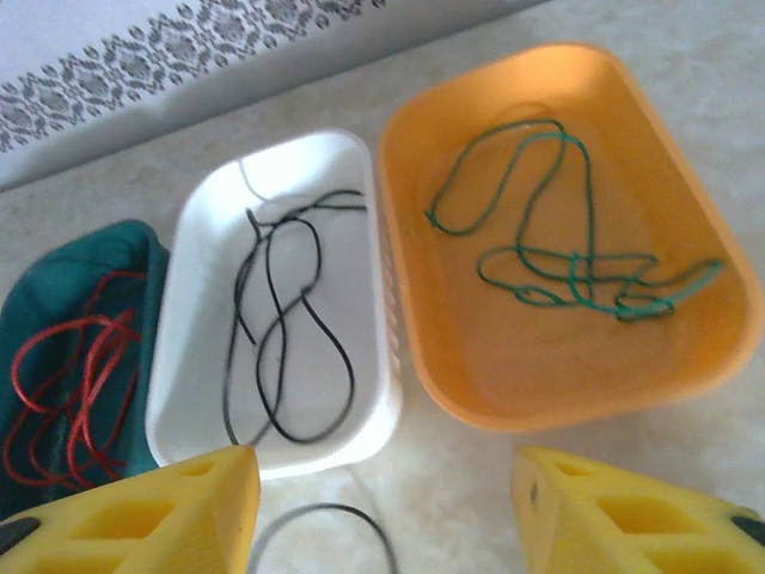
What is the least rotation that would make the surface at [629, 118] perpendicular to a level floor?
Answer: 8 deg
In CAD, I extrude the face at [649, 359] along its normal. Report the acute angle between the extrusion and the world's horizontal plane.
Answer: 89 deg
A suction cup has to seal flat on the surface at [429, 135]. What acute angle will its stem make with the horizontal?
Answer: 9 deg
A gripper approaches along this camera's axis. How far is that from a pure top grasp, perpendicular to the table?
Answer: 34 deg
